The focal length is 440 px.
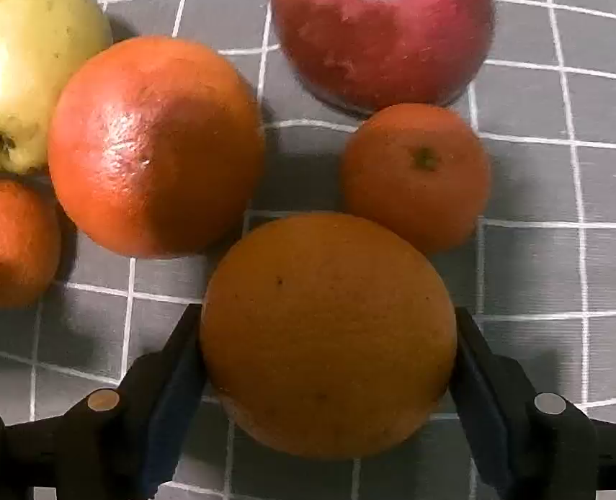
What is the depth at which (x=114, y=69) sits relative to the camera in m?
0.10

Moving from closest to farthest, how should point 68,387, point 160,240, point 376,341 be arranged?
point 376,341 → point 160,240 → point 68,387

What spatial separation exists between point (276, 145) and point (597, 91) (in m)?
0.13

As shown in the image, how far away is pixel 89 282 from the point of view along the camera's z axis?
15.0 centimetres

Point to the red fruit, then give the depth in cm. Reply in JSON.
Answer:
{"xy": [382, 9], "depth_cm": 10.1}

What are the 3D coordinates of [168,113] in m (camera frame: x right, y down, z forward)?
(-0.035, -0.033, 0.103)

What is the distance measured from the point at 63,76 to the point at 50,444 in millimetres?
107

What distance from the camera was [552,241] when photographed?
0.451 ft

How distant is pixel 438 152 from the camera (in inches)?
4.27

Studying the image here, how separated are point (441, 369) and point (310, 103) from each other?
0.10 m

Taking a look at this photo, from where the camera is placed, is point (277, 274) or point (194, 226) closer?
point (277, 274)

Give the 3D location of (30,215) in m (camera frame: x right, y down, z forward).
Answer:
(-0.092, -0.009, 0.127)

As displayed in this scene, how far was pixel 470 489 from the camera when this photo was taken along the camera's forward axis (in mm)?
121

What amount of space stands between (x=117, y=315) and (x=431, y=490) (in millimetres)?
120

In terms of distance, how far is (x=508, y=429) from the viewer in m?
0.07

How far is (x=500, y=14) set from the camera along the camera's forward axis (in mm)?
150

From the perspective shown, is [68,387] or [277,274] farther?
[68,387]

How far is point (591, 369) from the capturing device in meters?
0.13
